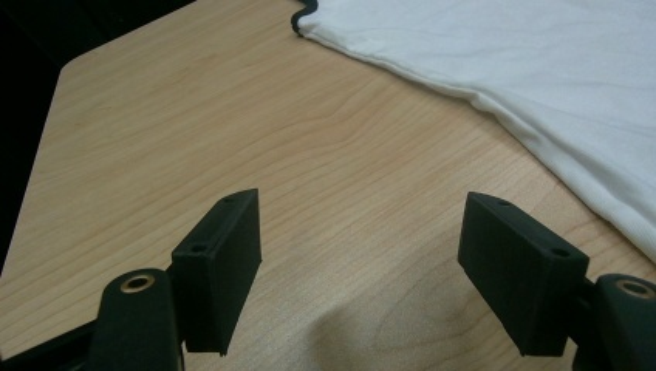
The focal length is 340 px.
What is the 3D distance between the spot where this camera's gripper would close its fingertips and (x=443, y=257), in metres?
0.04

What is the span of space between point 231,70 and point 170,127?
7.0 centimetres

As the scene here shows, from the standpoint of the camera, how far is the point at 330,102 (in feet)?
0.66

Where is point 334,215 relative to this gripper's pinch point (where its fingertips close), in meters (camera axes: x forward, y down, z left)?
(0.032, 0.005, 0.007)

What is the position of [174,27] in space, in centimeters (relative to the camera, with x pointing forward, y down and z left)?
(38.8, -18.5, 17.9)

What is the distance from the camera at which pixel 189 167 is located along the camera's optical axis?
0.20 meters

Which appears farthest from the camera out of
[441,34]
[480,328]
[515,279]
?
[441,34]

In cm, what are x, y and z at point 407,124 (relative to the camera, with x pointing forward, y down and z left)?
(17.1, -3.1, -4.1)

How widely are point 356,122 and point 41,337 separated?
178 mm

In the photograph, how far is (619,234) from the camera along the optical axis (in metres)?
0.11

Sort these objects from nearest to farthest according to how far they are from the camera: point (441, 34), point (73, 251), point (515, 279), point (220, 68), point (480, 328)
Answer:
point (515, 279)
point (480, 328)
point (73, 251)
point (441, 34)
point (220, 68)

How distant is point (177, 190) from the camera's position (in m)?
0.19

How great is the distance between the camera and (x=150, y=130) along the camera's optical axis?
0.792ft

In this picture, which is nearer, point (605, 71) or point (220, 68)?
point (605, 71)

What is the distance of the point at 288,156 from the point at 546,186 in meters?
0.12

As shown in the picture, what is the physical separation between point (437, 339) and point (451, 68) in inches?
5.72

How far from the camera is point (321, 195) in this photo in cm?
15.5

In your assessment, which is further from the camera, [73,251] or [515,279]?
[73,251]

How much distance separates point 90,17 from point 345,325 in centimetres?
141.0

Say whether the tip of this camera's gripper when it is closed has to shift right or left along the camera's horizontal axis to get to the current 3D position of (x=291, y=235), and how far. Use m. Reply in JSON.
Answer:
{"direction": "left", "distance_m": 0.025}

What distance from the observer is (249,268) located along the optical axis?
0.301 ft

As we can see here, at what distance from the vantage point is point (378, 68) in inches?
8.34

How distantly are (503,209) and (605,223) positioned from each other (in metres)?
0.06

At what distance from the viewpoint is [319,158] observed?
173mm

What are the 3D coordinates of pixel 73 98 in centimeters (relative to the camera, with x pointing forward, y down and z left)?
(32.7, -8.6, 25.0)

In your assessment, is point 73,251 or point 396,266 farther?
point 73,251

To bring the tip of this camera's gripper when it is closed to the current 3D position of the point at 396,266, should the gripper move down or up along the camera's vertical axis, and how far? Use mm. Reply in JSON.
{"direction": "down", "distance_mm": 22}
